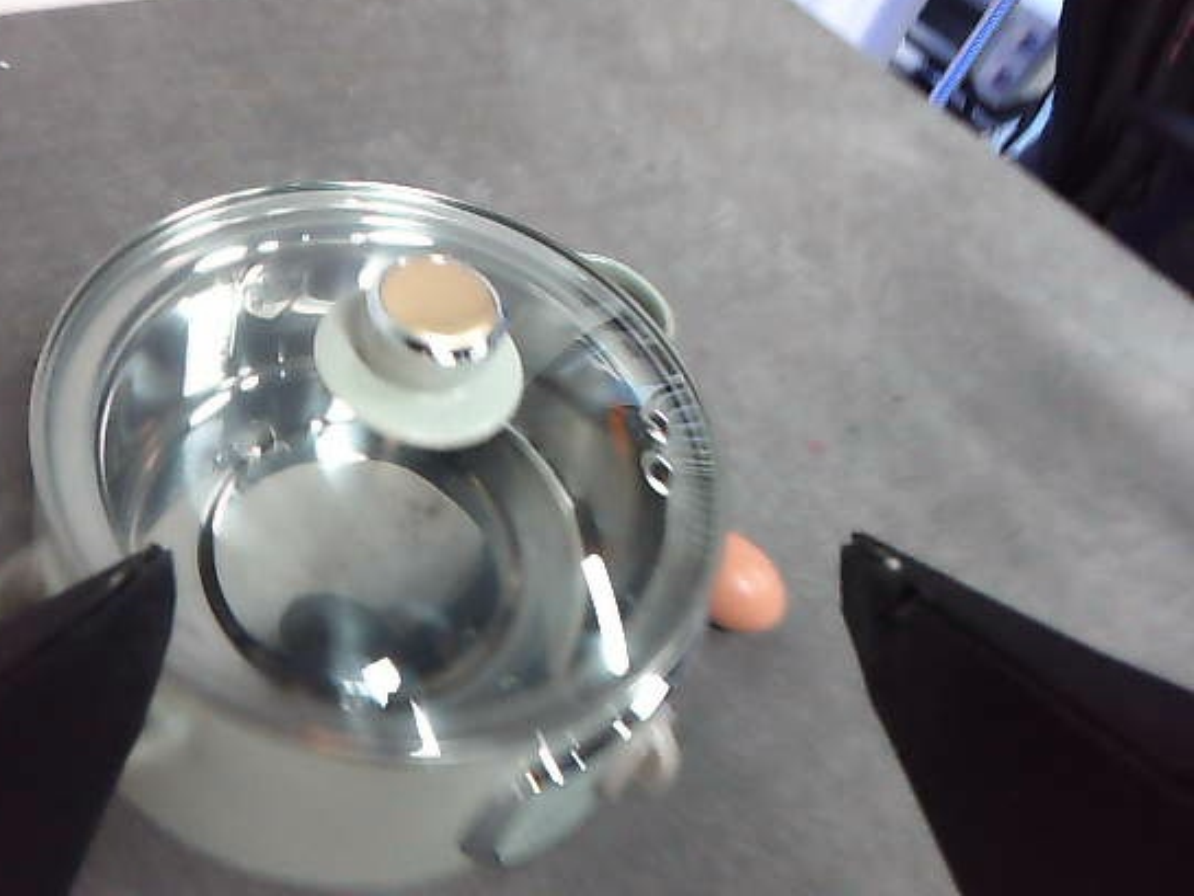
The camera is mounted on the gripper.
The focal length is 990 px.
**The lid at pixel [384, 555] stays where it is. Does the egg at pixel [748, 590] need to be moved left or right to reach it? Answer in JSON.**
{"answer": "left"}

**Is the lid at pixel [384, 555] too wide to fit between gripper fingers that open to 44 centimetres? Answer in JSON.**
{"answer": false}

